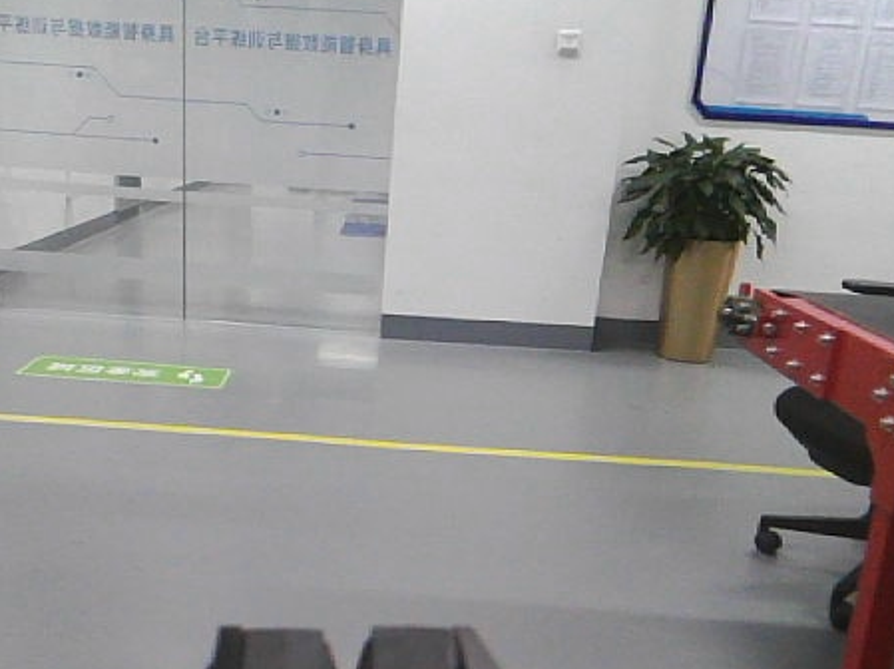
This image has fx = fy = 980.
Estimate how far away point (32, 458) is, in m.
2.73
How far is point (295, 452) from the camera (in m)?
2.90
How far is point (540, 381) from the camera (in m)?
3.80
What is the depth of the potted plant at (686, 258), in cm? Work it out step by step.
Physical size ≈ 91.6 cm
Endpoints: (663, 355), (715, 138)
Size in pixels = √((715 - 663)² + (355 - 138)²) = 223 px
Depth = focal length · physical size / size in pixels = 980 · 91.6 / 223 = 402.5 cm
